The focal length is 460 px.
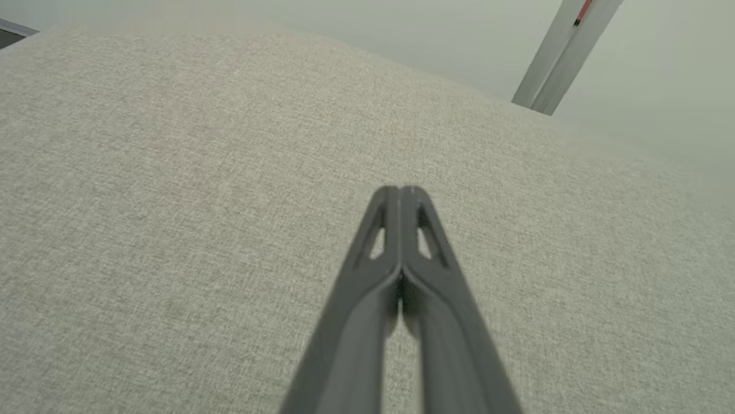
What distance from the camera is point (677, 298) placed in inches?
10.86

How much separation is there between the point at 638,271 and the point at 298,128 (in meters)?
0.238

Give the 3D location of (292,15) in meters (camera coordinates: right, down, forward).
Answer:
(-0.122, -0.317, 0.735)

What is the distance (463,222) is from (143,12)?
1.095 feet

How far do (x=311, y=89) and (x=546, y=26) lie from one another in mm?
501

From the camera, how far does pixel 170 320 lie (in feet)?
0.630

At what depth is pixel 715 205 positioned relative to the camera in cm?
39.8

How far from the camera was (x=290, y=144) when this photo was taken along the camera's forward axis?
289mm

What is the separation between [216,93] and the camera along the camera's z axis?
12.32 inches

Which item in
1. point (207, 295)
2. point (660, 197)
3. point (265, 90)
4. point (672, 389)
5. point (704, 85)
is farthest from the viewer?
point (704, 85)

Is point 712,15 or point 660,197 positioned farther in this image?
point 712,15

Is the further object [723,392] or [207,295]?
[723,392]

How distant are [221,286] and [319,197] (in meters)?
0.077

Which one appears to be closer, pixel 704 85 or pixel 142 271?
pixel 142 271

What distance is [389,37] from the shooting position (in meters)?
0.733

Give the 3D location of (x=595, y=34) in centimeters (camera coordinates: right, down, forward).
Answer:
(35.6, -26.8, 67.5)

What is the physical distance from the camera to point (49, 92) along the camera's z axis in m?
0.279

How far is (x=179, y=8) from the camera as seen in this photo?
1.372 feet

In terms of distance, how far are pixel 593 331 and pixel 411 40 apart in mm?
598

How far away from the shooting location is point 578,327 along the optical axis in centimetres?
24.0

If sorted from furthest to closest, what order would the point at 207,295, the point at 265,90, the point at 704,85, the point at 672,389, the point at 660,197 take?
the point at 704,85
the point at 660,197
the point at 265,90
the point at 672,389
the point at 207,295

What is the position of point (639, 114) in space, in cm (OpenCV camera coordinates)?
(46.3, -15.8, 74.3)

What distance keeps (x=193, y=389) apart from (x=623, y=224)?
0.292 metres
